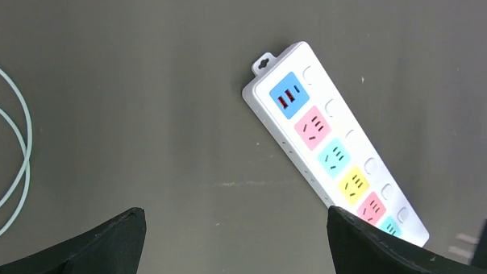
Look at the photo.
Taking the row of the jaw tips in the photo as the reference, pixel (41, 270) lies below it.
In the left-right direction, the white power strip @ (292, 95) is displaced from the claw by 2.1 inches right.
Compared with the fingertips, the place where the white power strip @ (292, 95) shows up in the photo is higher.
